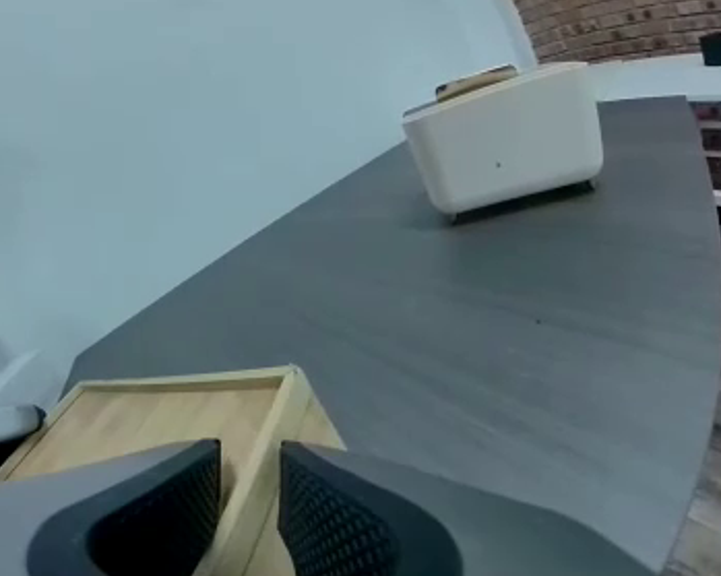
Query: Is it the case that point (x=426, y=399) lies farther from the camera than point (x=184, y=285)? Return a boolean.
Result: False
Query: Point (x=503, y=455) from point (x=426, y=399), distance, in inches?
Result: 2.2
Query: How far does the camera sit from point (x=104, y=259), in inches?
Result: 20.3
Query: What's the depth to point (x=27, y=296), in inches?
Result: 16.0
